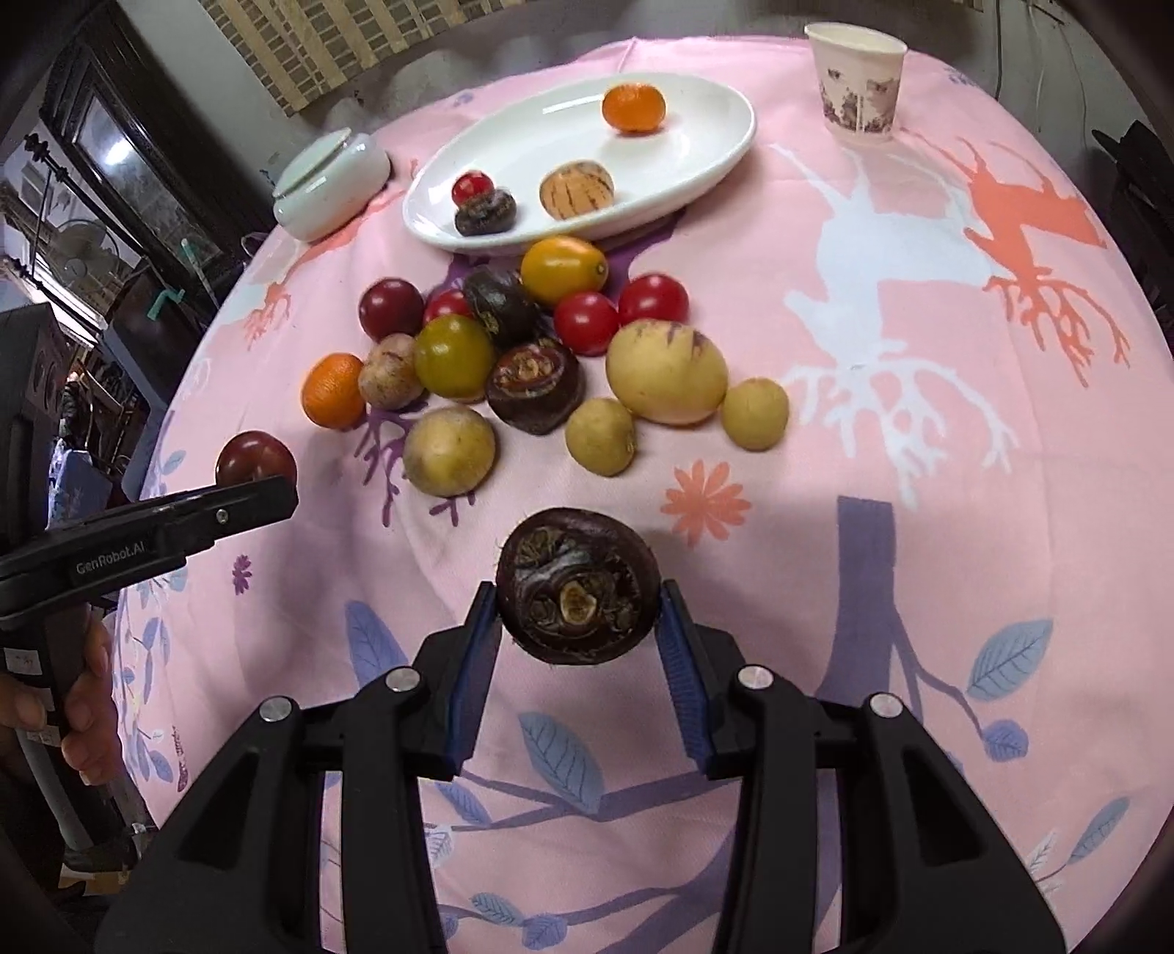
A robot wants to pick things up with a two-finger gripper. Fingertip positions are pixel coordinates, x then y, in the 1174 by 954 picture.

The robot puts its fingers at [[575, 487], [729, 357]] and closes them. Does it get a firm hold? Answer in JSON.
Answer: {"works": true}

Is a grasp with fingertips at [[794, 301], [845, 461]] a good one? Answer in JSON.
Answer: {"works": false, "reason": "misses"}

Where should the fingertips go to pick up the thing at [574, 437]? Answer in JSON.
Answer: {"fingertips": [[599, 381], [762, 471]]}

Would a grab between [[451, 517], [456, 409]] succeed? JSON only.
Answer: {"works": true}

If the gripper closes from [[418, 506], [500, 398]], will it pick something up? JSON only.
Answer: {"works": false, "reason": "blocked"}

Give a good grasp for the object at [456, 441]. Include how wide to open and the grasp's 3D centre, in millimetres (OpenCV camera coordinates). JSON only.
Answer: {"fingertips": [[388, 460], [539, 470]], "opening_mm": 83, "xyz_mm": [-56, -7, 193]}

